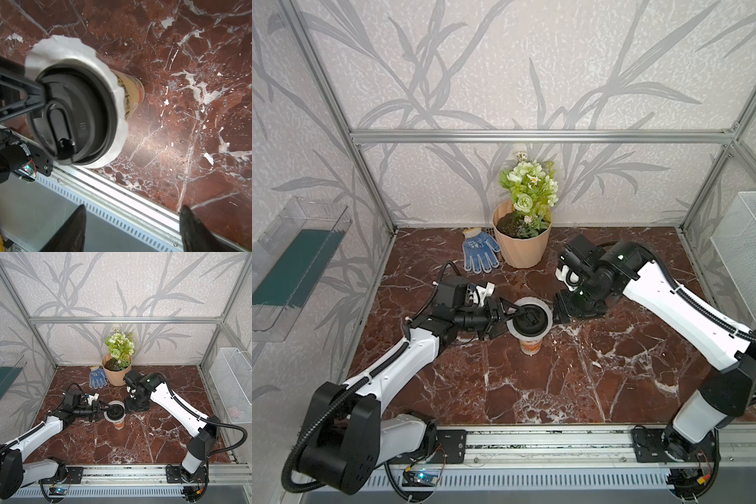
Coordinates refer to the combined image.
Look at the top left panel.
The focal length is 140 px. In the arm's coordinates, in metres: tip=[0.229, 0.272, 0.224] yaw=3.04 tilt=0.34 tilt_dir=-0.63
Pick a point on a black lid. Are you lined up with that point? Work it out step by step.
Black lid: at (75, 115)
Spot straight below the gripper: (164, 124)
Gap right in the picture ≈ -0.056 m
Gap up in the picture ≈ 0.052 m
Picture right, in the arm's axes = (cos(yaw), sin(yaw)) = (cos(3.04), sin(3.04)) = (-0.995, 0.101)
Picture up, in the arm's axes = (-sin(yaw), cos(yaw)) = (-0.101, -0.995)
Move = gap right × picture right + gap up × picture up = -0.056 × (-0.995, 0.101) + 0.052 × (-0.101, -0.995) = (0.050, -0.057) m
New position = tip + move = (0.229, 0.272) + (0.050, -0.057) = (0.279, 0.215) m
Length of the move = √(0.050² + (-0.057)²) = 0.076 m
Lined up (within 0.02 m)? 0.076 ≥ 0.02, so no
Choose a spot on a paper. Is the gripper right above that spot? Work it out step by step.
Paper: at (73, 47)
Spot straight below the gripper: (164, 124)
Gap right in the picture ≈ -0.059 m
Gap up in the picture ≈ 0.100 m
Picture right, in the arm's axes = (cos(yaw), sin(yaw)) = (cos(3.04), sin(3.04)) = (-0.995, 0.101)
Picture up, in the arm's axes = (-sin(yaw), cos(yaw)) = (-0.101, -0.995)
Move = gap right × picture right + gap up × picture up = -0.059 × (-0.995, 0.101) + 0.100 × (-0.101, -0.995) = (0.049, -0.105) m
New position = tip + move = (0.229, 0.272) + (0.049, -0.105) = (0.278, 0.167) m
Length of the move = √(0.049² + (-0.105)²) = 0.116 m
Lined up (within 0.02 m)? 0.116 ≥ 0.02, so no
